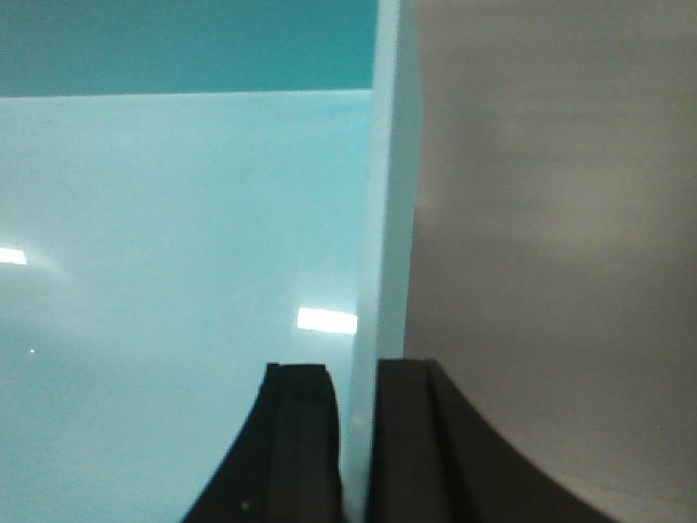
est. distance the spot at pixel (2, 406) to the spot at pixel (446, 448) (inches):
8.3
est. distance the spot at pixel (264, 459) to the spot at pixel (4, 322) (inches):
7.7
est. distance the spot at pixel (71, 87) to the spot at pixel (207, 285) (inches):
4.0
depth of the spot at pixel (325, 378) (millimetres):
106
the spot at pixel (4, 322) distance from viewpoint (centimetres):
23.4
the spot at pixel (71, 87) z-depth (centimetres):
23.3
